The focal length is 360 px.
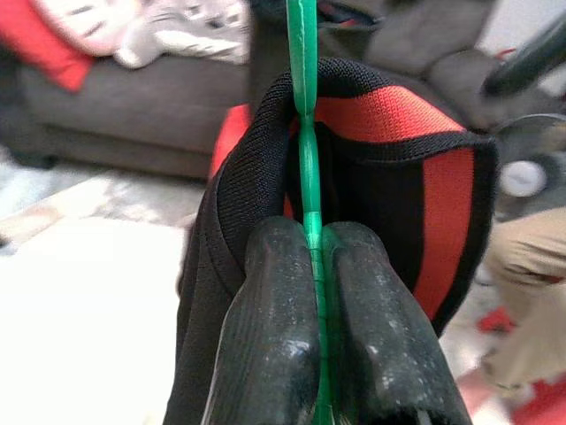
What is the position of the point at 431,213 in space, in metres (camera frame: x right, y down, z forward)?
(0.041, 0.000, 0.100)

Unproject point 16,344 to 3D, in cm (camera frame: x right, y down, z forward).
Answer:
(-57.7, 28.3, 76.0)

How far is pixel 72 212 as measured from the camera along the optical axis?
1.035 meters

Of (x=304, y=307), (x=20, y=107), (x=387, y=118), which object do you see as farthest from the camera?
(x=20, y=107)

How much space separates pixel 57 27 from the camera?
85.9 cm

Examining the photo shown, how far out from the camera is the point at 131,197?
3.668 ft

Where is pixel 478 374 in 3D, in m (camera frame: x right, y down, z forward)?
(0.461, 0.385, 0.844)

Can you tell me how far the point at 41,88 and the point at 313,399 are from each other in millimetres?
1142

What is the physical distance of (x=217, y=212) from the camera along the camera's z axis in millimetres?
105

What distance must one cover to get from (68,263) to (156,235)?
22.7 centimetres

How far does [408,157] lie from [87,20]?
41.46 inches

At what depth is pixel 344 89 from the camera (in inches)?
3.84

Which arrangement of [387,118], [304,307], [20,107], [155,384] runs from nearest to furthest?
[304,307] < [387,118] < [155,384] < [20,107]

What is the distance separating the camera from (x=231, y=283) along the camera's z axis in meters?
0.103

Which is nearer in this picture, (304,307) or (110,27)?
(304,307)

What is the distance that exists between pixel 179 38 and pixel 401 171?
3.586 feet

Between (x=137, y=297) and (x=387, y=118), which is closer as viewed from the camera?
(x=387, y=118)

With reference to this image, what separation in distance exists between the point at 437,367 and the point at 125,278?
975 mm

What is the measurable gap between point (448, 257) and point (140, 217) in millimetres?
1079

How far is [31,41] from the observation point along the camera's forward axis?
856 mm

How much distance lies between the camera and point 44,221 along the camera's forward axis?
992 millimetres

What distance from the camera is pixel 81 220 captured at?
40.14 inches

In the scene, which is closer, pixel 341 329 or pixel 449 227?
pixel 341 329
